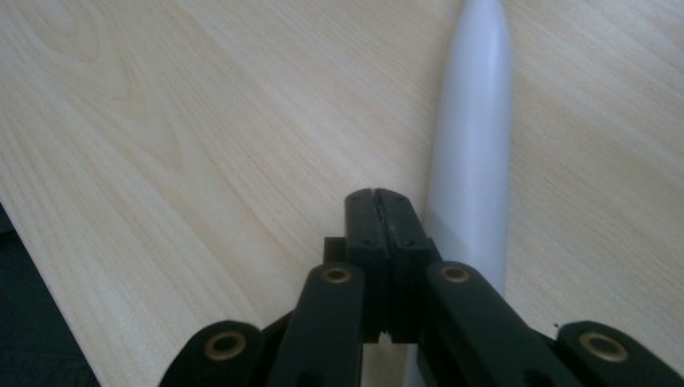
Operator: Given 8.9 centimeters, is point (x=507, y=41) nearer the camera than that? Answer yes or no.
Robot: No.
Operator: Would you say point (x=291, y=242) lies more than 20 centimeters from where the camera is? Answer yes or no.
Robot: No.
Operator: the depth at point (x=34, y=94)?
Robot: The depth is 15.6 centimeters.
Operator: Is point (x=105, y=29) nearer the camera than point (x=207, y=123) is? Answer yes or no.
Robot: No.
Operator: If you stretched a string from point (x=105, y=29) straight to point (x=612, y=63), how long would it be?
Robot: It's about 22.9 centimeters.
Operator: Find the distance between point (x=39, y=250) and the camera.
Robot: Somewhere near 13.0 centimeters.
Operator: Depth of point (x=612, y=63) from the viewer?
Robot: Depth: 14.5 centimeters.
